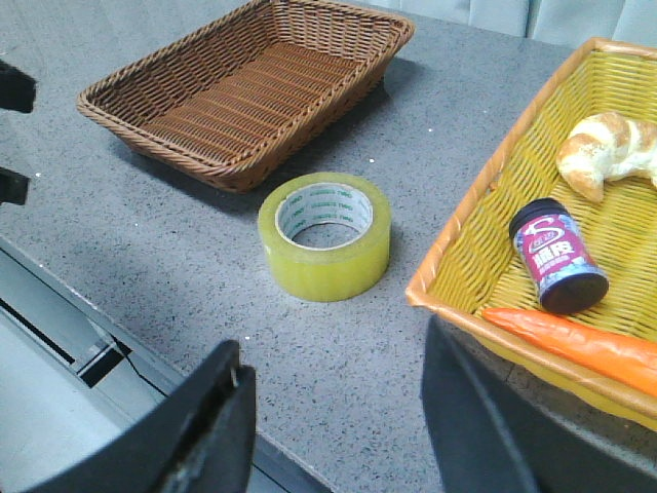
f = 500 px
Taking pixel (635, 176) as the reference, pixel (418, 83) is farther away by 179 mm.
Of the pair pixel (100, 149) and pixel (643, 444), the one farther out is pixel (100, 149).
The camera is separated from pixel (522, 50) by 681 mm.
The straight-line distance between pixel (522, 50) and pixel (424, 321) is 463 mm.
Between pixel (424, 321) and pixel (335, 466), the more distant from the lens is pixel (424, 321).
